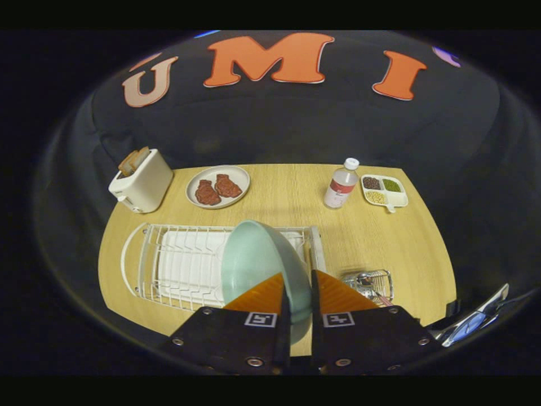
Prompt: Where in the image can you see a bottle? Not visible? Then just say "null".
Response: <341, 185>

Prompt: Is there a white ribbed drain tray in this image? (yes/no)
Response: Yes

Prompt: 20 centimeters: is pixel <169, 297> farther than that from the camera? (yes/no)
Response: Yes

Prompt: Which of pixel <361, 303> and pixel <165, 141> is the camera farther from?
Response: pixel <165, 141>

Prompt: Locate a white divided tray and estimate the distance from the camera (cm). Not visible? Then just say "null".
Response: <385, 192>, 49.6 centimeters

